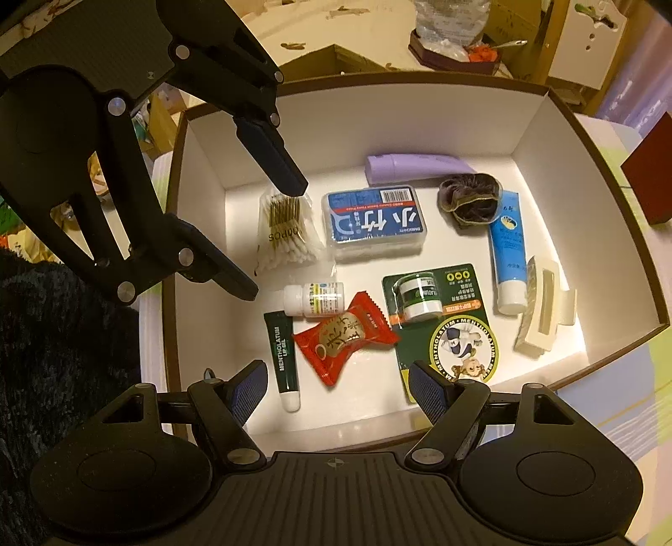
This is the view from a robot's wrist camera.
What's the overall length of the blue label at (369, 213), in centimetres?
Roughly 7.6 cm.
Please report the distance between the lens and the blue tube at (507, 240). Give it in centimetres.
Roughly 25.7 cm.
If you measured straight from the blue tube at (507, 240) to the blue label at (369, 213) with a ruler, what would you get, in centimetres?
Roughly 13.2 cm.
